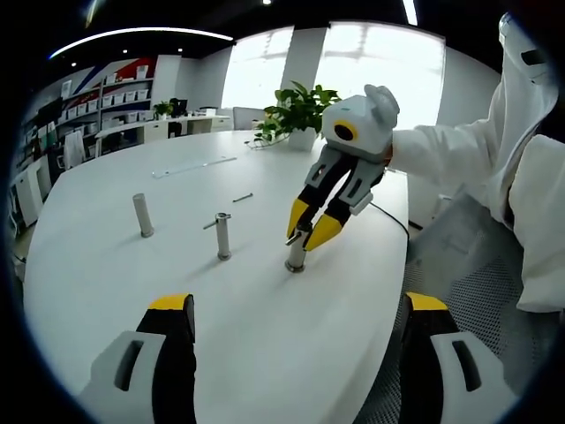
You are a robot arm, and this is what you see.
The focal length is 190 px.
[INFO] nearer to lens (the surface at (344, 272) / the surface at (346, 328)): the surface at (346, 328)
[INFO] camera-to-surface at (149, 170) distance: 42.8 centimeters
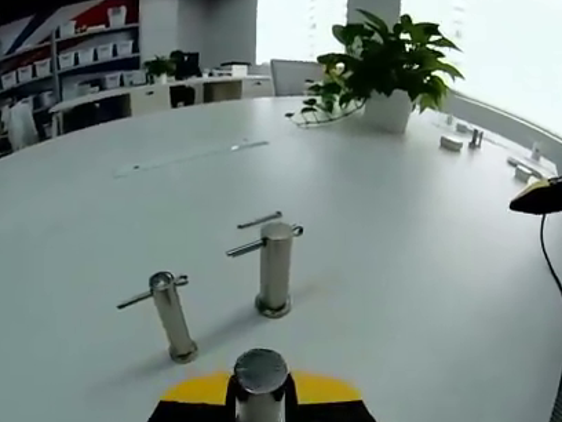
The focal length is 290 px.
[INFO] nearer to lens (the surface at (103, 270) / the surface at (226, 28)): the surface at (103, 270)
[INFO] camera-to-surface at (124, 342) distance: 16.1 centimeters
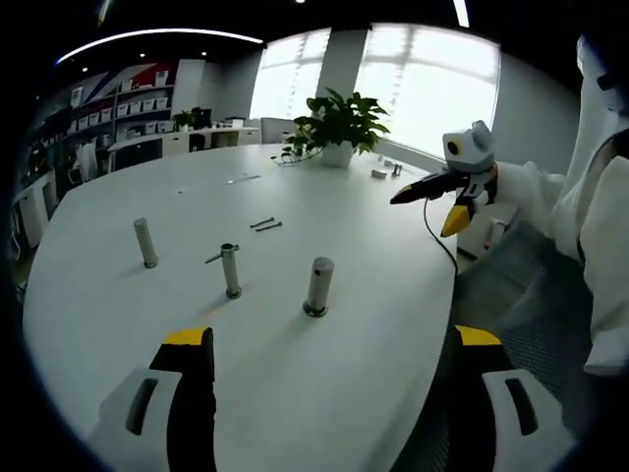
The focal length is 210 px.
[INFO] nearer to lens (the surface at (308, 413) / the surface at (274, 122)): the surface at (308, 413)
[INFO] camera-to-surface at (331, 204) distance: 49.1 centimeters
